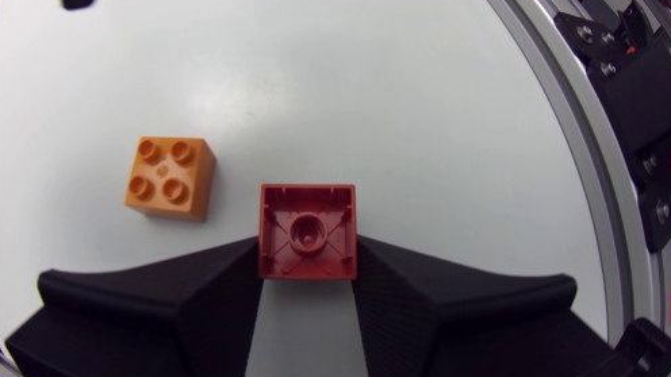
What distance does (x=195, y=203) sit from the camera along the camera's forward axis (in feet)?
0.36

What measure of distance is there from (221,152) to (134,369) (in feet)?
0.37

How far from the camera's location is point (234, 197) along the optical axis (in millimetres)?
128

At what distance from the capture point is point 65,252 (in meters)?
0.11

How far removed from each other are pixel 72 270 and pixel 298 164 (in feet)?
0.42

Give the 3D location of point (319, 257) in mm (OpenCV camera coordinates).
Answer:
(-5, 24, 103)

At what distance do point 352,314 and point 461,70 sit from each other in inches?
5.70

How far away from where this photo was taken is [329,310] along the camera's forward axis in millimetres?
118

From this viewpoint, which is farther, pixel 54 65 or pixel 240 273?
pixel 54 65

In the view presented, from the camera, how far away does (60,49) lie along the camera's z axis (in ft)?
0.47

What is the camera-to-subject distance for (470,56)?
16.7 centimetres

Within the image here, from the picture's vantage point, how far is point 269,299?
117 mm

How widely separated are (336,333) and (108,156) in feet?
0.46

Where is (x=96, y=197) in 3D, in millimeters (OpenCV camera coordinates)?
(-118, 8, 119)

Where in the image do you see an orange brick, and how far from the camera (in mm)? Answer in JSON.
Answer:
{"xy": [171, 177], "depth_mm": 105}

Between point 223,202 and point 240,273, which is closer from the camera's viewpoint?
point 240,273

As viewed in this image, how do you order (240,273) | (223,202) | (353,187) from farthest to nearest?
(223,202) → (353,187) → (240,273)

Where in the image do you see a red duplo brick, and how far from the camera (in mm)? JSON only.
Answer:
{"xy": [309, 230], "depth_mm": 107}

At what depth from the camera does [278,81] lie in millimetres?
147
